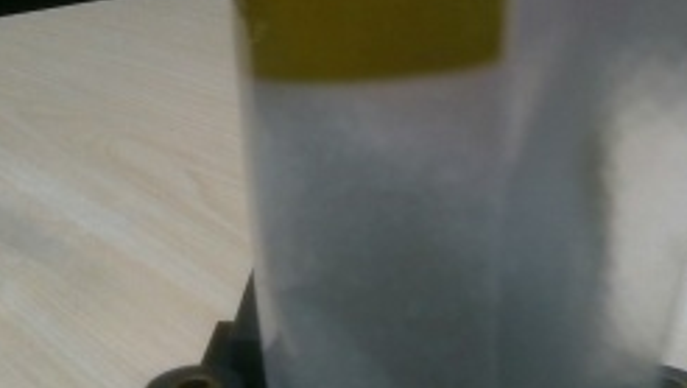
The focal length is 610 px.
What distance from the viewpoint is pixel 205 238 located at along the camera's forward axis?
10.73 inches

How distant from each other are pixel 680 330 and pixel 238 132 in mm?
256

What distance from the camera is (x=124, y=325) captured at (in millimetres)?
221

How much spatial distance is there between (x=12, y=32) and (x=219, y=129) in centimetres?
32.0

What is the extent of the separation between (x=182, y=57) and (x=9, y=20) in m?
0.229

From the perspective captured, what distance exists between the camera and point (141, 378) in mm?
198

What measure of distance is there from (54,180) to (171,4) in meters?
0.388

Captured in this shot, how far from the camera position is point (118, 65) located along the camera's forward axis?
48.1 cm

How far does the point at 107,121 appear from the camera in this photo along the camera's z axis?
0.388m

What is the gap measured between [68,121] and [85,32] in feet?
0.698

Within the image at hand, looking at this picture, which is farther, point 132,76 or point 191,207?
point 132,76

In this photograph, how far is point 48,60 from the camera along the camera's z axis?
1.624 feet

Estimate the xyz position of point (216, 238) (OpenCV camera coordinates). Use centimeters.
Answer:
(-5.7, 2.0, 27.3)

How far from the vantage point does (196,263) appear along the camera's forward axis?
255 mm

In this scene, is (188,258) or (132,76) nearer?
(188,258)

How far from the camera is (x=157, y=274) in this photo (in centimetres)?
24.8

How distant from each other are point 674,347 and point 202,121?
28.9 centimetres

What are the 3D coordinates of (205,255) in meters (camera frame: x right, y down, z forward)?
(-0.060, 0.027, 0.261)

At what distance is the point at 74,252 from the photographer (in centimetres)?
26.2

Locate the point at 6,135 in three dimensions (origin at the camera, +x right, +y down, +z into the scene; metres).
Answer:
(-0.204, -0.035, 0.368)
